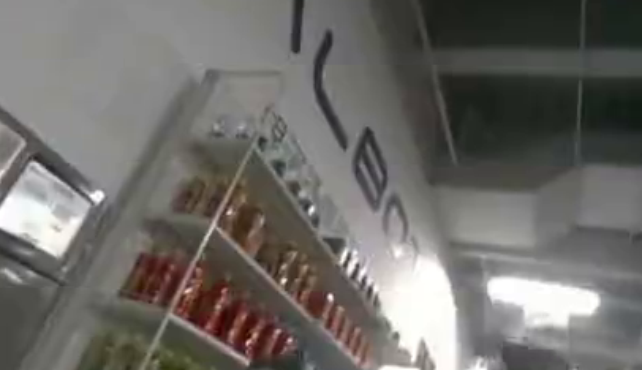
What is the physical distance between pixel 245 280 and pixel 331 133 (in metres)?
1.459

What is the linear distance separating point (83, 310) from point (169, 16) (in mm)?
1128

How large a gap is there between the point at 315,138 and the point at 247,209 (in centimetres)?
119.0

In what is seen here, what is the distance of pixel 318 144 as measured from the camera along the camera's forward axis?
323.4cm

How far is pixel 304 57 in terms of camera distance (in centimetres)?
301.0

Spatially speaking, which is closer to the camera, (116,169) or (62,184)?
(62,184)

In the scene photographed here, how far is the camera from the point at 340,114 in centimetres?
344.8

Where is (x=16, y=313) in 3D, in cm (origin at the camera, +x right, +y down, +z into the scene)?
(-36.2, 15.6, 65.7)

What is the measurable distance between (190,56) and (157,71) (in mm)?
198

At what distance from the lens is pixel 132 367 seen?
1675 mm

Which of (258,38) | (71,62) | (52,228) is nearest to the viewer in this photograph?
(52,228)

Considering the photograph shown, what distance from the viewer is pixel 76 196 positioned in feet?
2.381

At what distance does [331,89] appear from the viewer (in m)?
3.317

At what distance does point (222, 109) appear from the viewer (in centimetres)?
221.8

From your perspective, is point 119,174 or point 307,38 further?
point 307,38

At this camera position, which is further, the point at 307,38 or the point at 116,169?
the point at 307,38

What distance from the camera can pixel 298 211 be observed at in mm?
2277

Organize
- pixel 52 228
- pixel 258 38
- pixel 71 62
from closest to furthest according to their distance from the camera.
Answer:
pixel 52 228 → pixel 71 62 → pixel 258 38

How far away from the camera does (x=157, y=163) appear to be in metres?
2.051

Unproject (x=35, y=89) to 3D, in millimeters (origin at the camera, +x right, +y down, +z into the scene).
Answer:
(-831, -275, 1670)

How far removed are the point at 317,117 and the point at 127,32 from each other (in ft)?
4.580

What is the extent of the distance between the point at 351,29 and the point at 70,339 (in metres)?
2.548

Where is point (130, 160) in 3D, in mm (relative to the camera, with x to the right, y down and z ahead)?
(-678, -82, 1990)
